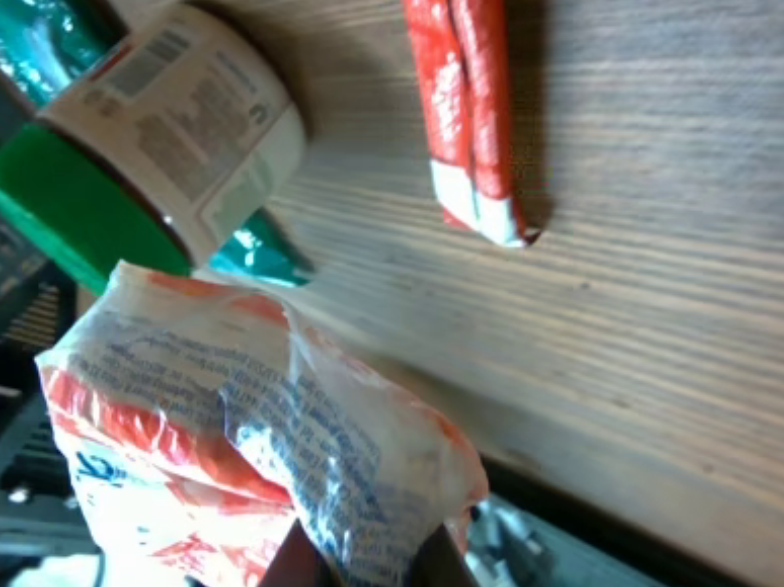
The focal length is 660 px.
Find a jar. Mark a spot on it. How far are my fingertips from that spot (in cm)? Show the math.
Where the fingertips would meet: pixel (371, 543), depth: about 9.5 cm
Jar: pixel (150, 158), depth: about 17.9 cm
Forward = object depth - fingertip depth = 17.9 - 9.5 = 8.4 cm
Right of the fingertips: about -6.0 cm
Down from the fingertips: about -7.4 cm
Distance = sqrt(forward^2 + right^2 + down^2) = sqrt(8.4^2 + (-6.0)^2 + (-7.4)^2) = 12.7 cm
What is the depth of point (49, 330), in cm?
33.6
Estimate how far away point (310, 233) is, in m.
0.298
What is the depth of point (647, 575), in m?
0.317
